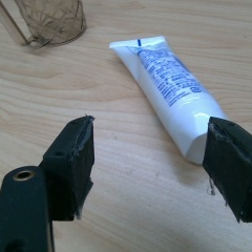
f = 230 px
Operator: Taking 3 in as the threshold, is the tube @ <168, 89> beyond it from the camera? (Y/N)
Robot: Y.
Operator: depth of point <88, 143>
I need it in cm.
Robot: Point <88, 143> lies at roughly 9.1 cm from the camera.
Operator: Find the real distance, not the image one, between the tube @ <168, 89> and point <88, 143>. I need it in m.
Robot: The distance of the tube @ <168, 89> from point <88, 143> is about 0.088 m.
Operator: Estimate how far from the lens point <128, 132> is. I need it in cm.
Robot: Point <128, 132> has a depth from the camera of 18.7 cm.
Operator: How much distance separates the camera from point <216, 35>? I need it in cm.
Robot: From where the picture was taken, point <216, 35> is about 25.4 cm away.
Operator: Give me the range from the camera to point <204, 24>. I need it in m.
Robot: Point <204, 24> has a depth from the camera of 0.271 m.
